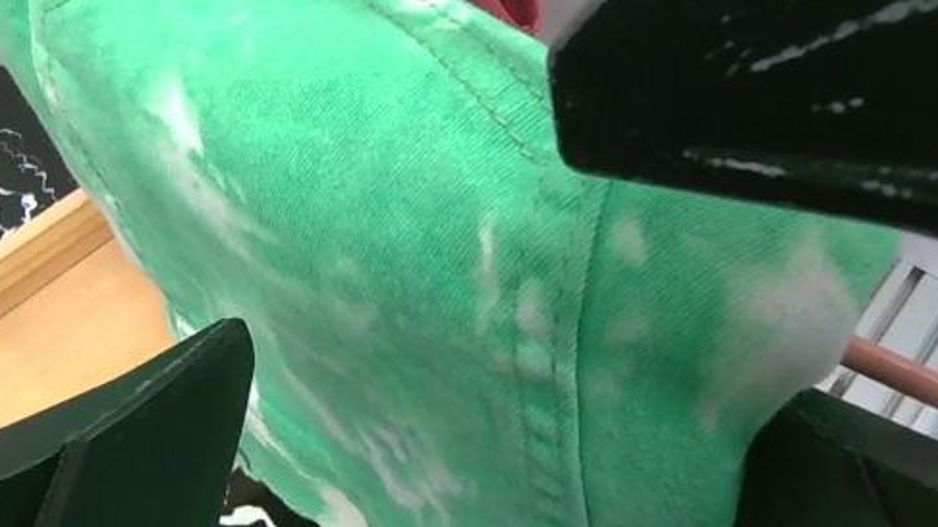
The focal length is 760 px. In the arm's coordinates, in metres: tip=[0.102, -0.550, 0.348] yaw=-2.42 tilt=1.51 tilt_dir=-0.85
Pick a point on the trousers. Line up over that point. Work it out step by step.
Trousers: pixel (433, 263)
Spot straight below the gripper: (462, 345)
Error right in the picture ≈ -0.002 m
Error up in the picture ≈ -0.011 m, after correcting for the viewing angle (in raw pixels, the point is above the landing spot)
Picture right, in the arm's axes = (cos(yaw), sin(yaw)) = (cos(-2.42), sin(-2.42)) = (-0.751, -0.661)
Picture up, in the arm's axes = (-sin(yaw), cos(yaw)) = (0.661, -0.751)
Move = error right * picture right + error up * picture up = -0.002 * (-0.751, -0.661) + (-0.011) * (0.661, -0.751) = (-0.006, 0.010) m
New position = tip + move = (0.102, -0.550) + (-0.006, 0.010) = (0.096, -0.540) m
Length of the move = sqrt((-0.006)^2 + 0.010^2) = 0.012 m
Lined up before the move (within 0.02 m)? 0.012 < 0.02, so yes
